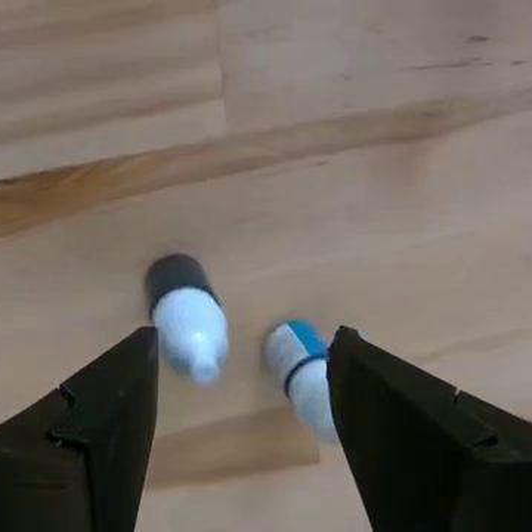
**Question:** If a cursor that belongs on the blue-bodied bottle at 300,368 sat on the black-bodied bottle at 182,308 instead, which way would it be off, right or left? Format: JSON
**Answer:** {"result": "left"}

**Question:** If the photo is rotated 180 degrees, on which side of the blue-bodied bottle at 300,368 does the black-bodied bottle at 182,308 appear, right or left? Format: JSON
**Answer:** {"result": "right"}

